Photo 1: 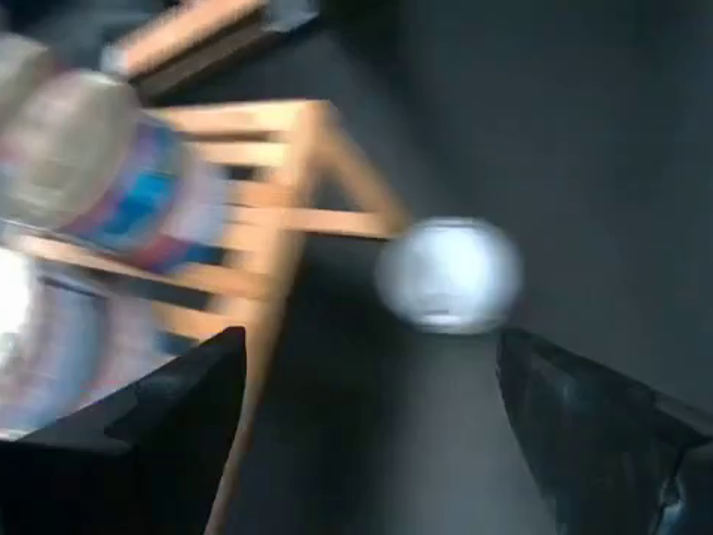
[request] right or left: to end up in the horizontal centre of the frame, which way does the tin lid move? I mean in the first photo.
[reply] Right.
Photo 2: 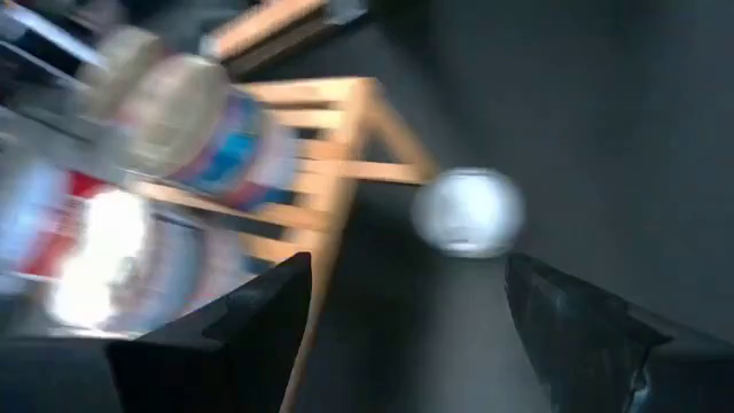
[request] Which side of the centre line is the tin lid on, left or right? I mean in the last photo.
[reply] Left.
